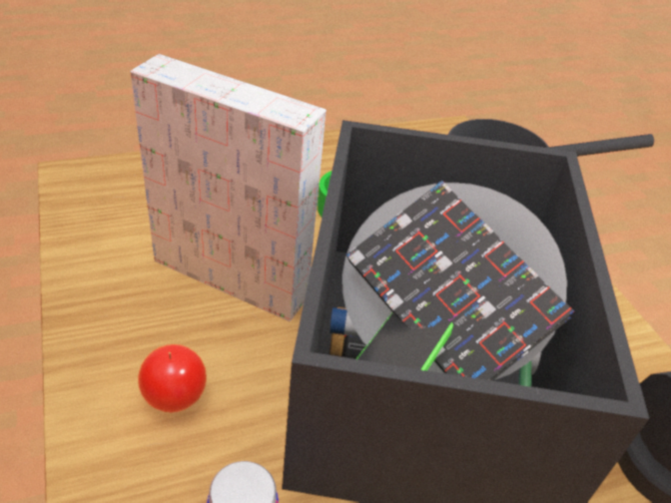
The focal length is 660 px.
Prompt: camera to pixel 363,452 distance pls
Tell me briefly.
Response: It's about 64.2 cm away.

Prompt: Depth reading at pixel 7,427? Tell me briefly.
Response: 160.0 cm, roughly.

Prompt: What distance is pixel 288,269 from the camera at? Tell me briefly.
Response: I'd say 82.4 cm.

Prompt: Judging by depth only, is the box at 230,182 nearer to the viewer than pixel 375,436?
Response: nope

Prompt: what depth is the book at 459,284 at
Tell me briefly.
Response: That's 68.5 cm.

